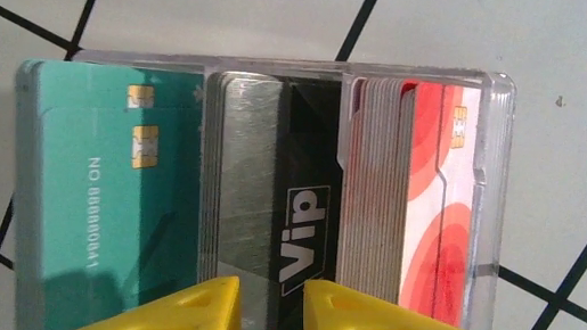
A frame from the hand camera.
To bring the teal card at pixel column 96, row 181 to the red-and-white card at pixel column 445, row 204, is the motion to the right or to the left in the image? right
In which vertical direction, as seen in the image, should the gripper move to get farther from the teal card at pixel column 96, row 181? down
